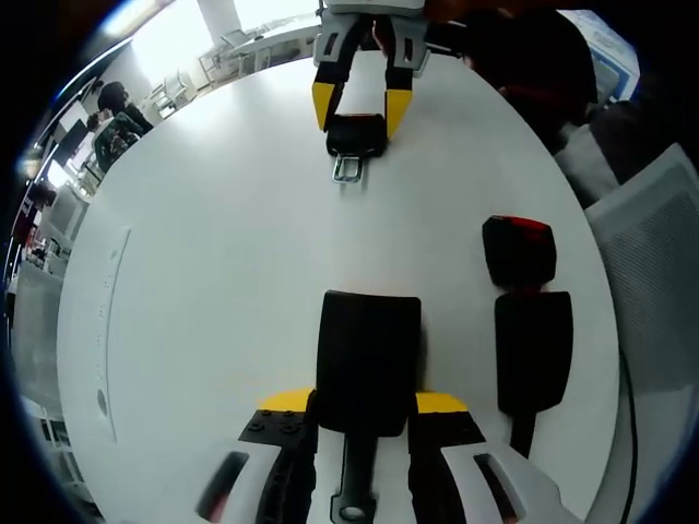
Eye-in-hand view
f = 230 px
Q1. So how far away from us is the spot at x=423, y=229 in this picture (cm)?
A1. About 15.9 cm from the camera.

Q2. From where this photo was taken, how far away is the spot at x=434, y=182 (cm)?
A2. Around 17.2 cm.

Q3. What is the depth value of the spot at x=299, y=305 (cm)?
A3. The spot at x=299, y=305 sits about 14.9 cm away.

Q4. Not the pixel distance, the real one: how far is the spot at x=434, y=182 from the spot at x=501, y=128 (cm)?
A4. That's roughly 15.4 cm.

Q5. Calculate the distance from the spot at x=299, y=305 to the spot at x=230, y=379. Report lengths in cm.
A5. I get 7.7 cm.

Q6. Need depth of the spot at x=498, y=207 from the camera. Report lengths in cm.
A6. Roughly 16.1 cm from the viewpoint.

